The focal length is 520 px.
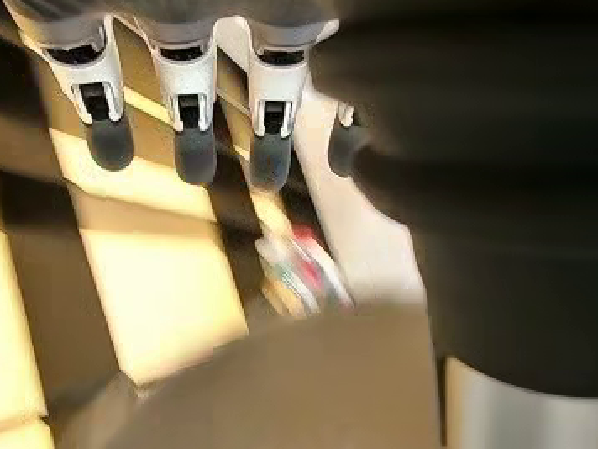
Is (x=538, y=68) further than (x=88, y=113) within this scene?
No

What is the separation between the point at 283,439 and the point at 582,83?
0.155m

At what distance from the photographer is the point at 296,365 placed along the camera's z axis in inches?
7.42

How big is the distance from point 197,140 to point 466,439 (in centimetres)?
14.6

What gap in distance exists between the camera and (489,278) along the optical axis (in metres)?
0.067

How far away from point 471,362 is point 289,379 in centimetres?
12.0

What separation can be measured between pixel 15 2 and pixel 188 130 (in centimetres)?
9.9

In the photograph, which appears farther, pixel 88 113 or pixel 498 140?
pixel 88 113

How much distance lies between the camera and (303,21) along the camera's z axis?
132mm

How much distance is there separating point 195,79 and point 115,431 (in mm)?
123

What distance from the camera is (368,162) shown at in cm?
7.0

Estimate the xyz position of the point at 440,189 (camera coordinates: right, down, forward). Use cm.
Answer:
(1.6, -0.4, 6.3)

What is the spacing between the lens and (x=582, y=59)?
0.172 ft

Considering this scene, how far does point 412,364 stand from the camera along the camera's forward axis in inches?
7.16

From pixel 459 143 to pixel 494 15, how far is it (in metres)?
0.013

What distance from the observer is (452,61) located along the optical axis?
56 millimetres

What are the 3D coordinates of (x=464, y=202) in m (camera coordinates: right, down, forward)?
(0.018, -0.002, 0.062)

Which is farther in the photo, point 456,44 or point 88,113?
point 88,113

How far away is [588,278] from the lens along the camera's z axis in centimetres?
6.3

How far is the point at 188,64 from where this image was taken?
0.169 metres

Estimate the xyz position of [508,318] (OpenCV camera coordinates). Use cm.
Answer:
(2.6, 1.2, 6.9)
